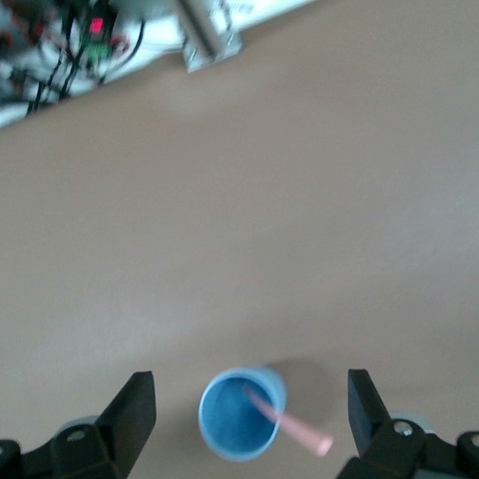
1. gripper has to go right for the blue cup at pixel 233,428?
No.
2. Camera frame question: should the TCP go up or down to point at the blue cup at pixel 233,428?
Down.
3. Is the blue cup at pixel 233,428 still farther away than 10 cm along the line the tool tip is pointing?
Yes.
